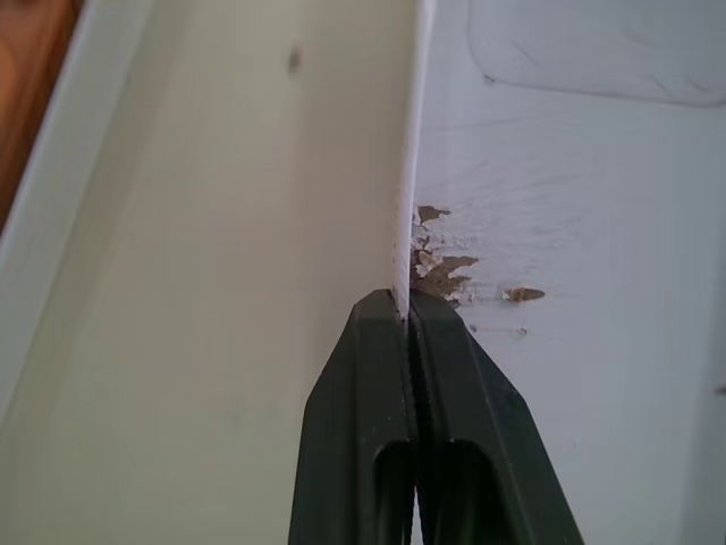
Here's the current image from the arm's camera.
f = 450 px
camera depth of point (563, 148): 11.3 centimetres.
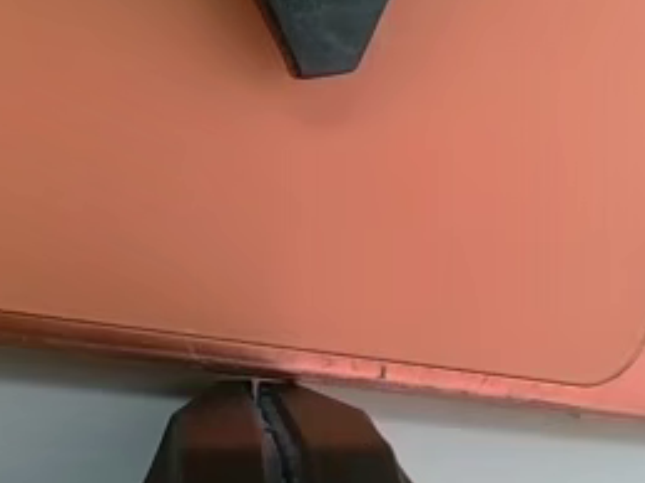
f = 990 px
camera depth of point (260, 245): 9.2 centimetres.
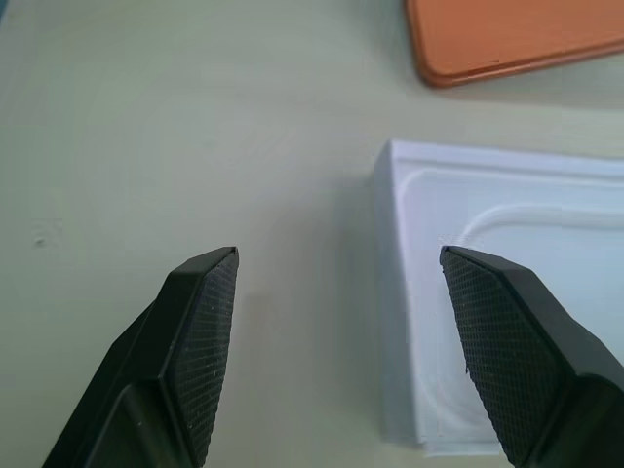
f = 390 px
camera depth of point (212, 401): 7.4 centimetres.
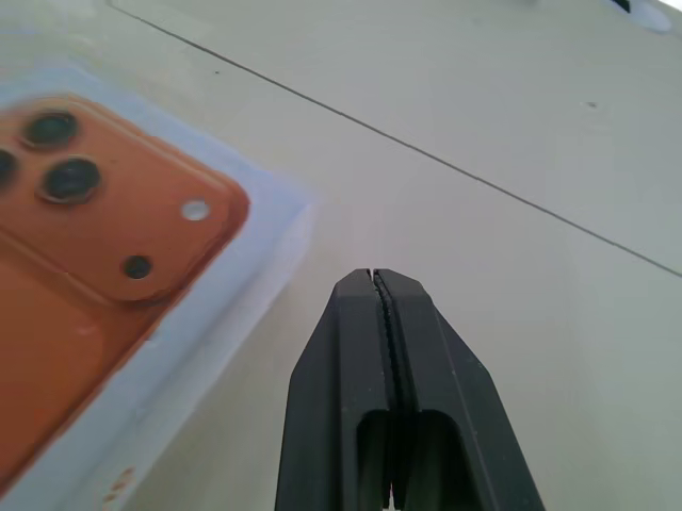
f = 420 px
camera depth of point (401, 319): 7.1 centimetres.
